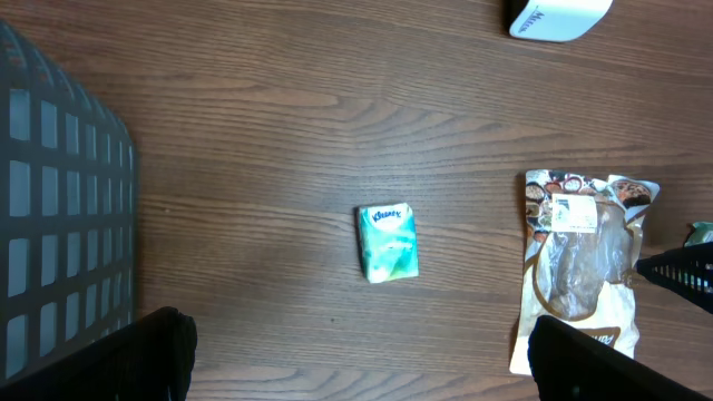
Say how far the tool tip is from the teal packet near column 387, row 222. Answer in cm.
26.4 cm.
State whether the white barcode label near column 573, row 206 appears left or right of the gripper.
Right.
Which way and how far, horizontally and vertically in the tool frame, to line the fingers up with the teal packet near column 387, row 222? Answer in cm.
Right by 2.8 cm; down by 10.4 cm.
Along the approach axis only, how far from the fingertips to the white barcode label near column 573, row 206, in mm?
295 mm.
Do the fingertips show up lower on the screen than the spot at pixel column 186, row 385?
No.
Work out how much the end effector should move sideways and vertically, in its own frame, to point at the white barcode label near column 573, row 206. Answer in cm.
Right by 24.4 cm; down by 11.3 cm.
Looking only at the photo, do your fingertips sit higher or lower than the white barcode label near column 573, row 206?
Lower.
